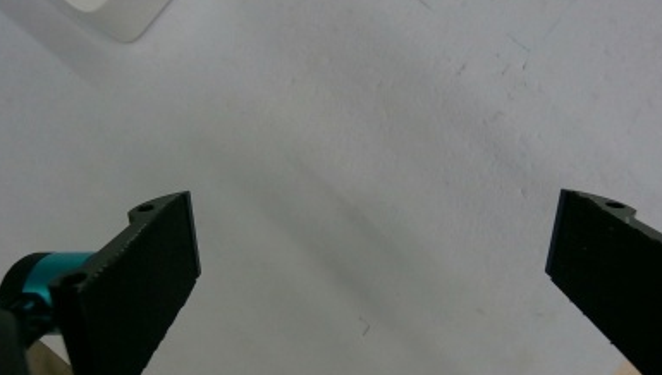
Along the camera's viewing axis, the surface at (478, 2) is 175 millimetres out.
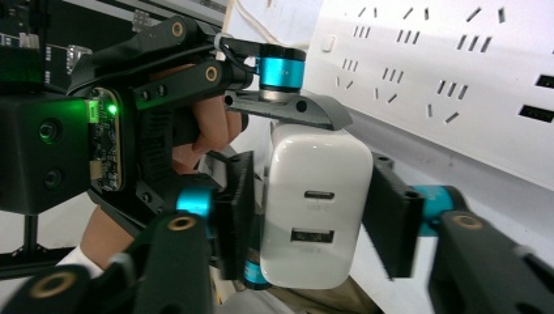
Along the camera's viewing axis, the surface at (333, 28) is 241 millimetres out.
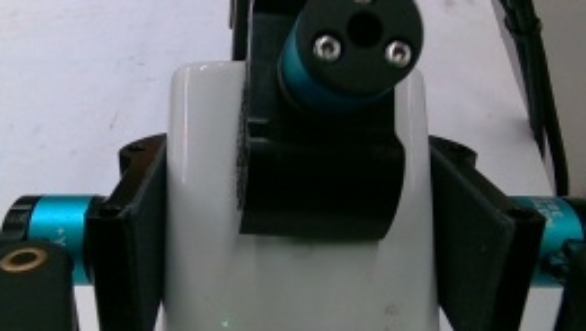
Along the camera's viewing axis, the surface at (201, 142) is 89 millimetres out.
